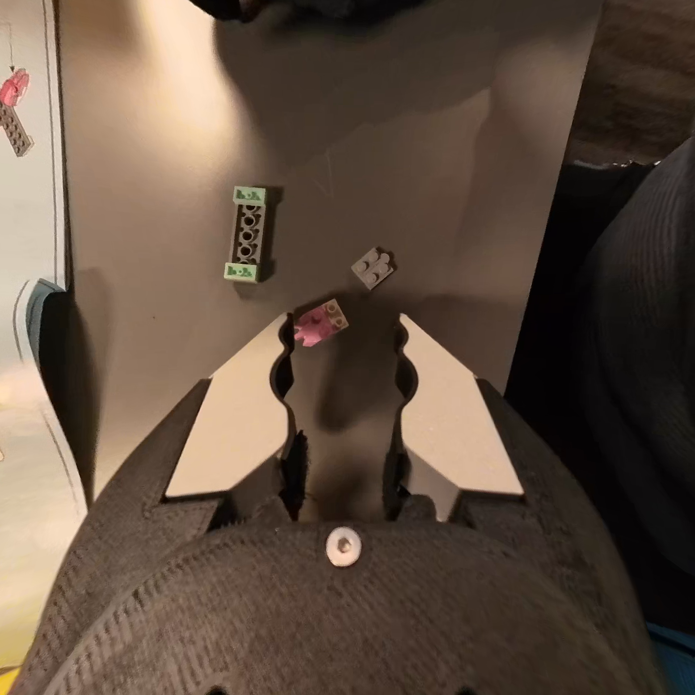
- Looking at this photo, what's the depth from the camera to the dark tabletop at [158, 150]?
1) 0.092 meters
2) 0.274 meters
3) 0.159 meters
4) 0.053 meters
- 3
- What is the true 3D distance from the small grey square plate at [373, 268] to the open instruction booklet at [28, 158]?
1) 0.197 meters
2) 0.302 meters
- 1
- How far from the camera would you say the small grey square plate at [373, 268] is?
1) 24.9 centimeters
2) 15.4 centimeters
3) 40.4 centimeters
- 2
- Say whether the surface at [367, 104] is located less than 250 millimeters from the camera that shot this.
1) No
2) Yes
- 2
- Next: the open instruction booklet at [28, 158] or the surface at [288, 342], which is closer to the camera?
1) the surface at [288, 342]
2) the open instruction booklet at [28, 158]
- 1
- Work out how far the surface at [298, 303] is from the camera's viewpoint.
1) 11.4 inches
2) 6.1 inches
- 2
